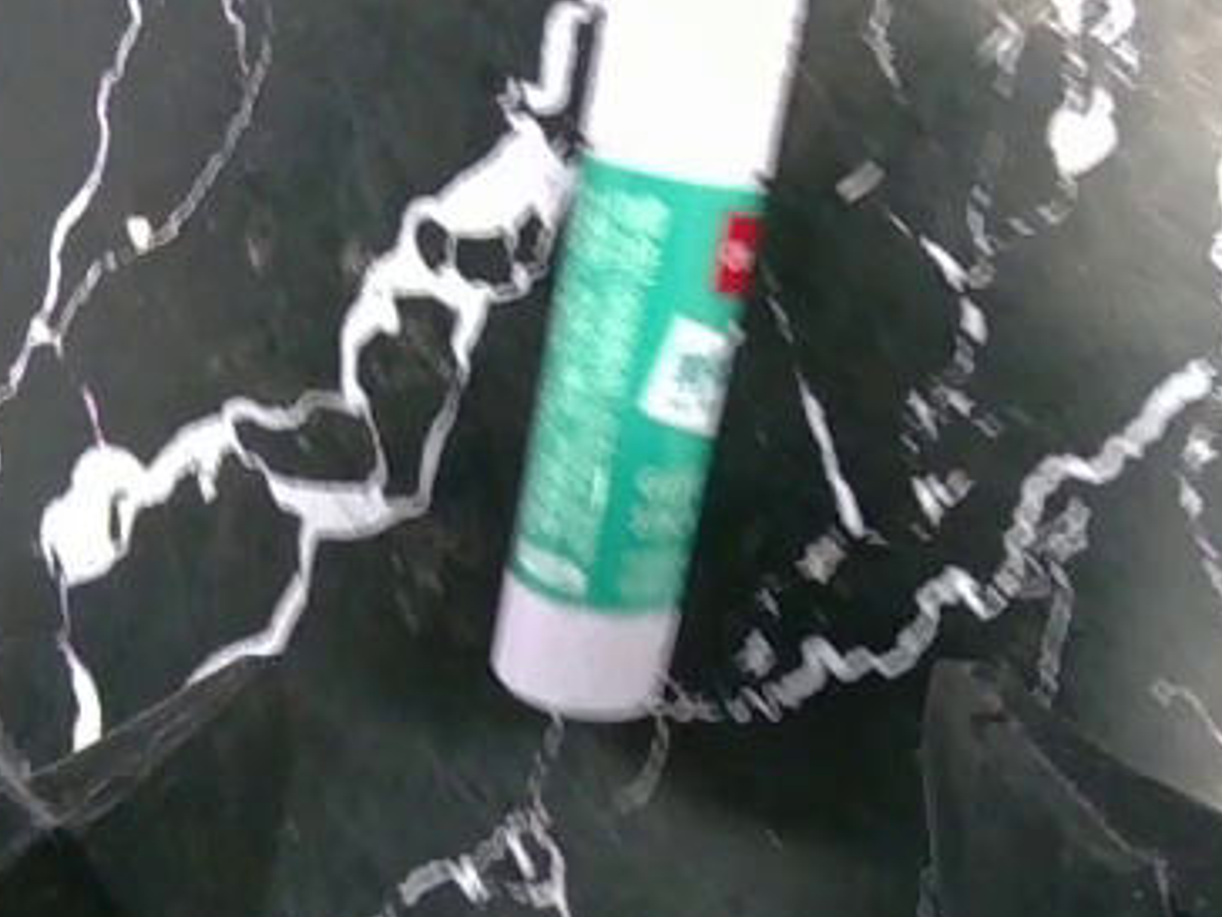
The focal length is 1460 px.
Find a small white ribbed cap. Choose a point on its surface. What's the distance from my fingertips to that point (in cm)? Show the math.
Where the fingertips would meet: at (600, 694), depth ≈ 14.9 cm
Small white ribbed cap: at (699, 35), depth ≈ 14.3 cm
Ahead = object depth - fingertip depth = 14.3 - 14.9 = -0.6 cm
Right of the fingertips ≈ 1.0 cm
Down from the fingertips ≈ -6.5 cm
Straight-line distance = √(ahead² + right² + down²) = √((-0.6)² + 1.0² + (-6.5)²) = 6.6 cm
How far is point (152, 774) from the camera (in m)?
0.11
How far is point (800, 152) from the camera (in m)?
0.16
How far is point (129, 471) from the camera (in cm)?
18.8
